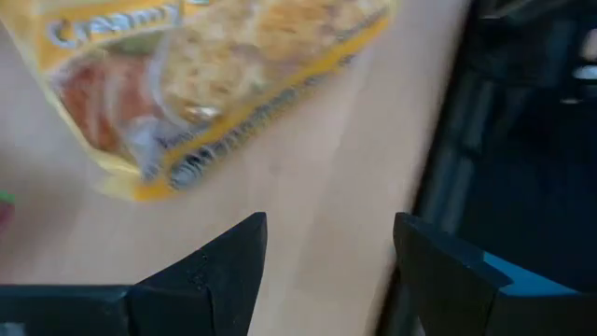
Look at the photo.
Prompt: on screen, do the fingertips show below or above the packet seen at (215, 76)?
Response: In the picture, the fingertips are below the packet seen at (215, 76).

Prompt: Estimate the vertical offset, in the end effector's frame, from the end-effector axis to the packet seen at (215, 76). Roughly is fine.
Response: The up/down offset of the packet seen at (215, 76) from the tool axis, in the end effector's frame, is 5 cm up.

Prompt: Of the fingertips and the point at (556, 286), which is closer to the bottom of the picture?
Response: The point at (556, 286) is nearer the bottom of the picture than the fingertips.

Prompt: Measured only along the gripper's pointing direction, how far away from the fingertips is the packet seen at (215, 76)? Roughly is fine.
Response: 3 cm more.

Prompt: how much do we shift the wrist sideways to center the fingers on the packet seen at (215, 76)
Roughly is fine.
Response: Roughly 4 cm left for the packet seen at (215, 76).

